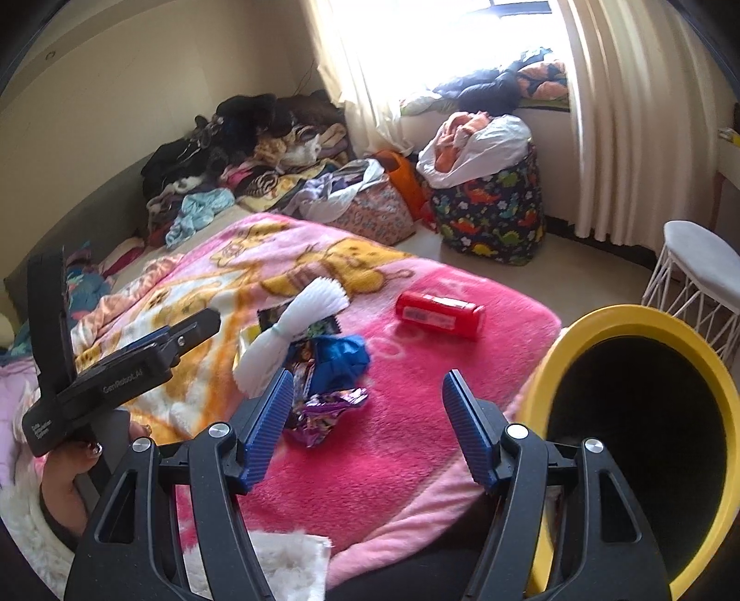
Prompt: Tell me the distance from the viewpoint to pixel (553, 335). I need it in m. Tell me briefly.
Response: From the lens, pixel (553, 335) is about 0.263 m away.

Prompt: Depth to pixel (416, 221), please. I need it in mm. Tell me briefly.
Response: Along the camera's viewing axis, pixel (416, 221) is 1621 mm out.

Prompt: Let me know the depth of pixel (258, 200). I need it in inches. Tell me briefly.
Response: The camera sees pixel (258, 200) at a depth of 59.4 in.

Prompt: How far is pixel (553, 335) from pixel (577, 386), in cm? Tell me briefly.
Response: The 3D distance between pixel (553, 335) and pixel (577, 386) comes to 9.2 cm.

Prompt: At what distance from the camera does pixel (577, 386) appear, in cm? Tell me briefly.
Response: The camera is separated from pixel (577, 386) by 18.2 cm.

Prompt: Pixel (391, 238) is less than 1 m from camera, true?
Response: no

